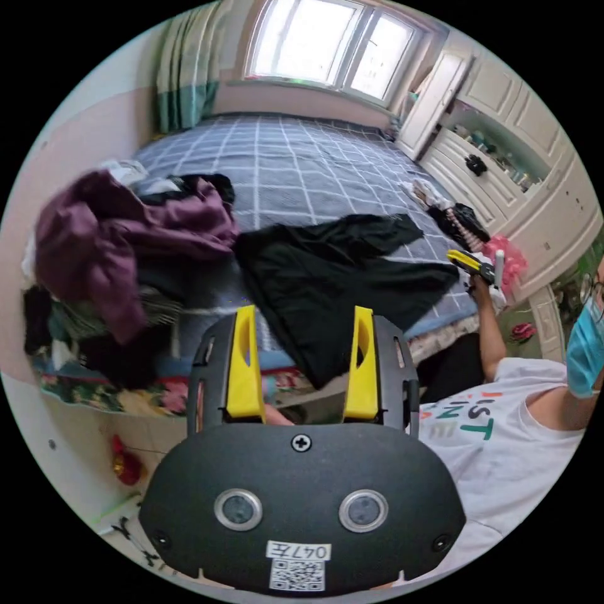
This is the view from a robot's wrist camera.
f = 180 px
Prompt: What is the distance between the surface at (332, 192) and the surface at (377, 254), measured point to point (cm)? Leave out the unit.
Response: 32.5

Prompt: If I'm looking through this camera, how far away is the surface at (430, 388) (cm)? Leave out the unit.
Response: 46.1

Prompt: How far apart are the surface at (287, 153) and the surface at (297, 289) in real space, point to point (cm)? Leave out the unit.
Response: 78.5

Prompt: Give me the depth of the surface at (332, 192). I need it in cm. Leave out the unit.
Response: 60.7

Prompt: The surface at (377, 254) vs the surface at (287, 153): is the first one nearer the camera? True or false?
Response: True

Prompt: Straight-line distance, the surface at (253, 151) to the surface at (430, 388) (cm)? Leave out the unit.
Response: 121.9

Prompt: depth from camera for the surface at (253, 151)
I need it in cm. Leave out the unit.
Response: 63.3

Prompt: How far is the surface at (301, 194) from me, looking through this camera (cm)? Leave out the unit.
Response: 55.2

